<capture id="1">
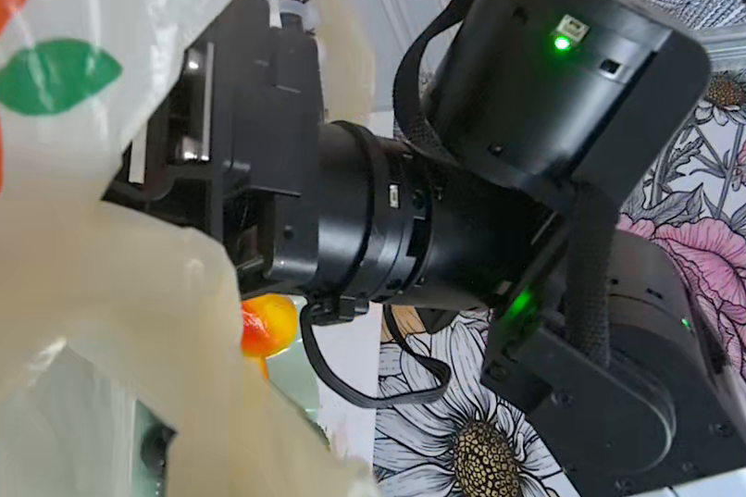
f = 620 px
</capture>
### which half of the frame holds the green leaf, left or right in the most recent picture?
Left.

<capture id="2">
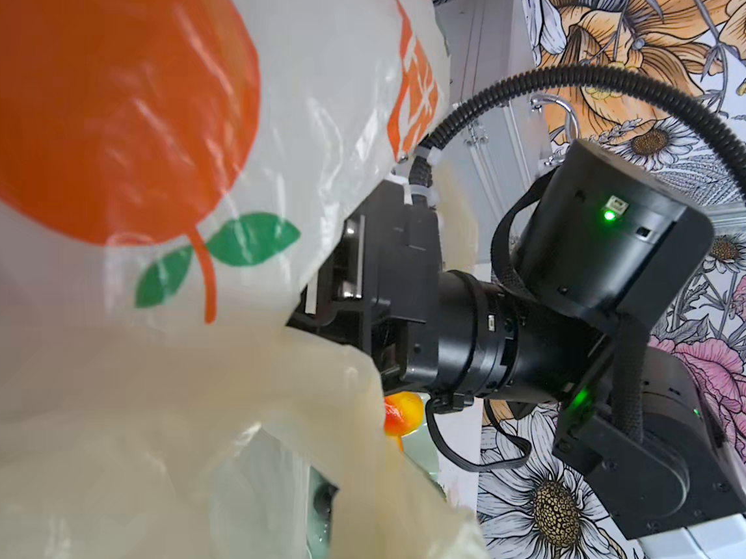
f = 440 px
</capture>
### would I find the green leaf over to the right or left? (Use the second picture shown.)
Left.

